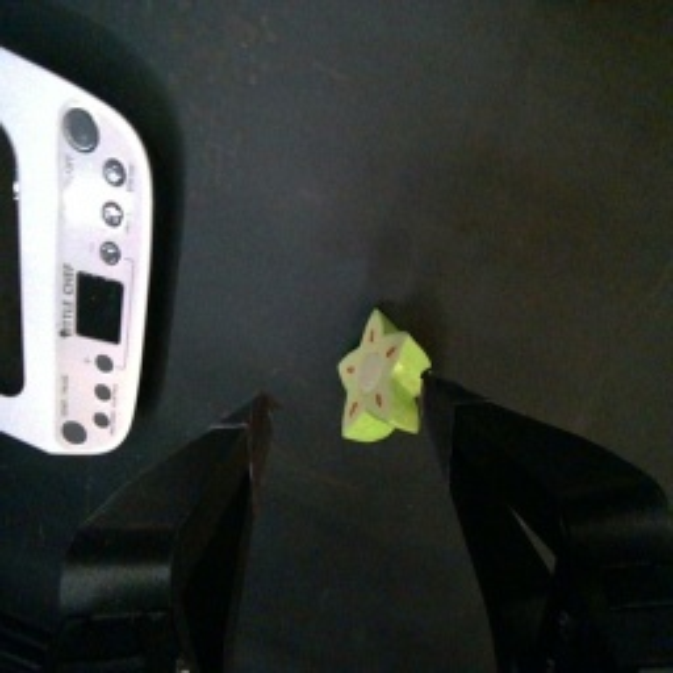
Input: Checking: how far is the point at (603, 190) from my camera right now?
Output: about 7.0 in
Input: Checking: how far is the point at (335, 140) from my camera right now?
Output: about 7.4 in
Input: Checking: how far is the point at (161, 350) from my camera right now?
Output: about 9.3 in
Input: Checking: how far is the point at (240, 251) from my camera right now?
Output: about 8.3 in
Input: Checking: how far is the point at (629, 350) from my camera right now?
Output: about 7.8 in
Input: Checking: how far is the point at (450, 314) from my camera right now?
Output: about 8.1 in
